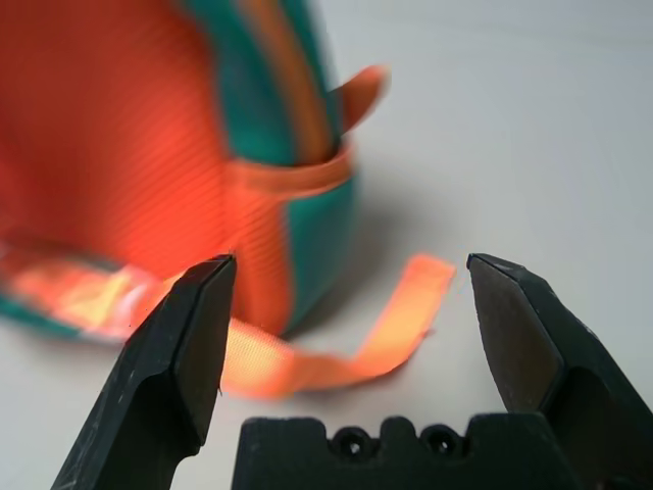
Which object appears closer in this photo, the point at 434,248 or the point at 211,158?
the point at 211,158

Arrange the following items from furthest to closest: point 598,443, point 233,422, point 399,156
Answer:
point 399,156, point 233,422, point 598,443

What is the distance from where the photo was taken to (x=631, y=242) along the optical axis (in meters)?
0.260

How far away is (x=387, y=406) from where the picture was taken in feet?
0.672

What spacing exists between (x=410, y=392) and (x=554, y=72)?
0.352m

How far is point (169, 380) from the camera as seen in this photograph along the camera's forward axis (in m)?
0.077

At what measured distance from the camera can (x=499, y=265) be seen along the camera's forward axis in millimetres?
108

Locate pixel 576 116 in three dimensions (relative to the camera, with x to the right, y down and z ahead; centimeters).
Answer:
(22.2, -10.9, 34.0)

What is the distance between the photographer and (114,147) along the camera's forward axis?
7.04 inches

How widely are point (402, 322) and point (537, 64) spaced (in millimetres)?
327

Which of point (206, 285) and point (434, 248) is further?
point (434, 248)

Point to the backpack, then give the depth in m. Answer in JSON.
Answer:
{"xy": [112, 133], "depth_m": 0.175}

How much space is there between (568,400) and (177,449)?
81 millimetres

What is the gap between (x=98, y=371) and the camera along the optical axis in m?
0.227

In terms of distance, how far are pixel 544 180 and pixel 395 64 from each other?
0.681 ft

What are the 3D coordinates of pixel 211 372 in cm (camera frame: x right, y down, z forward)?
(-2.7, 3.2, 9.8)

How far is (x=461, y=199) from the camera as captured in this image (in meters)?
0.293

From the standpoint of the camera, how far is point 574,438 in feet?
0.252
